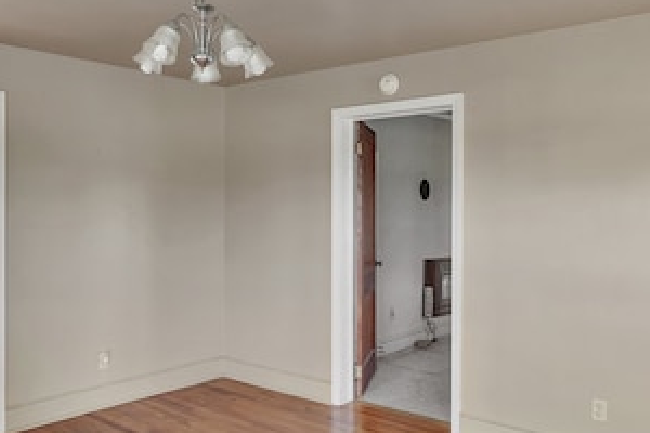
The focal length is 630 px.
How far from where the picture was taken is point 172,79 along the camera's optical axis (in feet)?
16.2

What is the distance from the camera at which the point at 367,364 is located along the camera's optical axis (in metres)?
5.33

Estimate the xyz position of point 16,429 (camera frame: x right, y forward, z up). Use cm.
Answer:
(-203, 390, -140)

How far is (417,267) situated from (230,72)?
313 centimetres

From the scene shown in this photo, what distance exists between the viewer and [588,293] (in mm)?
3842

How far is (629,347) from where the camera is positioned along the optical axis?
3.72 meters

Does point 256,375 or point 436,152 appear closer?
point 256,375

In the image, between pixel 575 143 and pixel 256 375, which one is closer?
pixel 575 143

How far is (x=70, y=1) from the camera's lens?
9.83 feet

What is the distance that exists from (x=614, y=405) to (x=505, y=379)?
0.59 metres

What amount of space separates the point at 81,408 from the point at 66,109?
2126 mm

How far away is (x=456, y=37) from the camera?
4.01m

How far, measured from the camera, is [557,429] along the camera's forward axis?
3934 millimetres

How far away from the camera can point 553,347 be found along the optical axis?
3.95m

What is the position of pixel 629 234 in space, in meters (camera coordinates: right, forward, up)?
(1.62, 3.71, -0.10)

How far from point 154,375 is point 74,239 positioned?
131cm

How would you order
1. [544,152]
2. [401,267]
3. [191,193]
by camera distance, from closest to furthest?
[544,152], [191,193], [401,267]

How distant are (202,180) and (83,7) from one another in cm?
230

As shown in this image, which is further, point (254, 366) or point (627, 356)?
point (254, 366)

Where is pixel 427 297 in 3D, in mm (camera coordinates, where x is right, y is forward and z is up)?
(1053, 7020, -868)

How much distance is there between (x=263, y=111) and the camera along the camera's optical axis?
204 inches

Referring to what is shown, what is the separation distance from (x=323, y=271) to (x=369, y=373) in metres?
1.10

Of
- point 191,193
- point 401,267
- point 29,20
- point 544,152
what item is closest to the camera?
point 29,20
